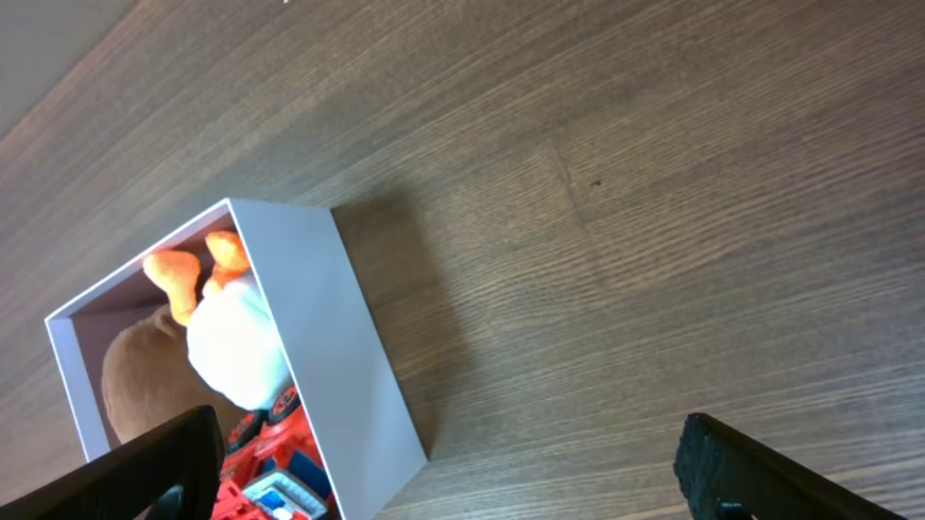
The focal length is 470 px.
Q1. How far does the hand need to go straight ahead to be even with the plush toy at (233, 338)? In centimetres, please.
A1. about 16.4 cm

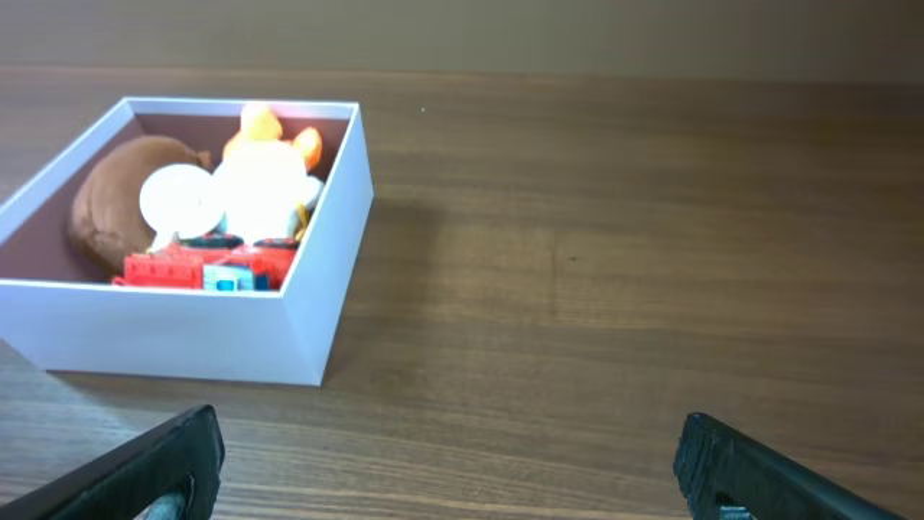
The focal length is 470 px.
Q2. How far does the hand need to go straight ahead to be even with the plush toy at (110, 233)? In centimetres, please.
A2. about 20.6 cm

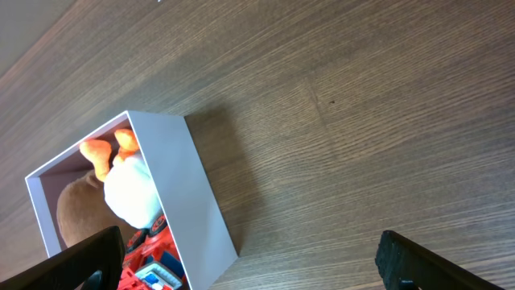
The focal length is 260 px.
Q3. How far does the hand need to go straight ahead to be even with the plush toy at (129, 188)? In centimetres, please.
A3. about 16.4 cm

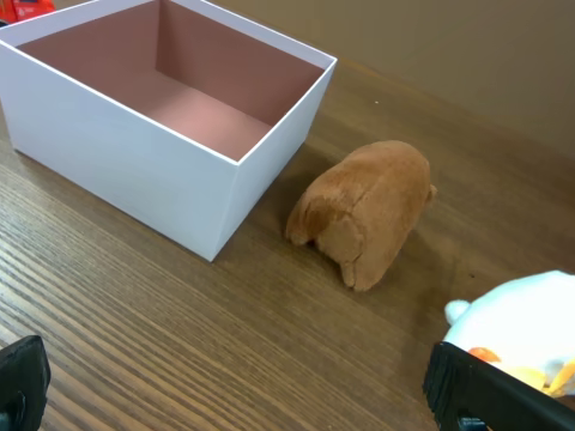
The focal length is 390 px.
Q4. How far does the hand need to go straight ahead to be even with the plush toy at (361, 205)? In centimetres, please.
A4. about 15.9 cm

